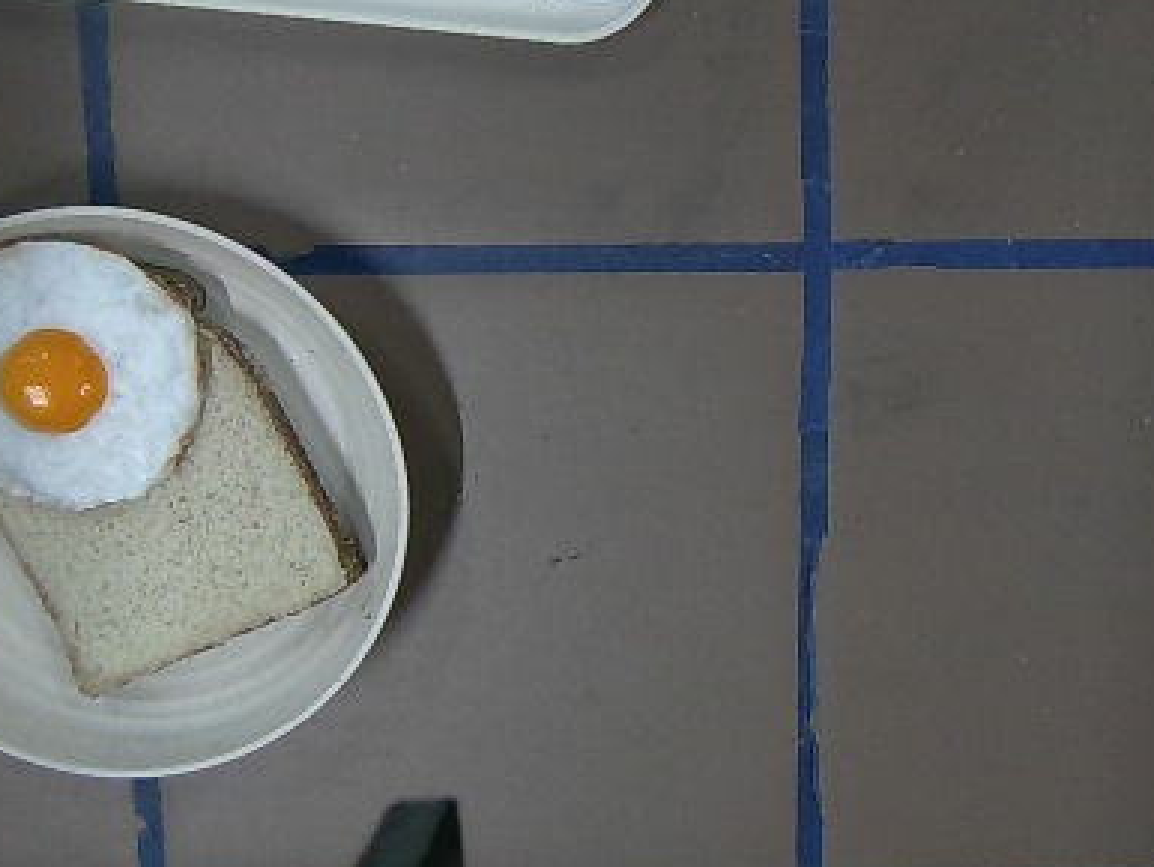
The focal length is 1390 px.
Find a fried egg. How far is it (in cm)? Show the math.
Position in the image: (61, 369)
Edge pixels: (58, 243), (58, 506)
Apparent size = 506 - 243 = 263 px
Actual size ≈ 8.9 cm
Depth = focal length × actual size / apparent size = 1390 × 8.9 / 263 = 47.0 cm
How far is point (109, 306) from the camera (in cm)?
45.7
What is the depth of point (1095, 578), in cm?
50.6
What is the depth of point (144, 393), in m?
0.461
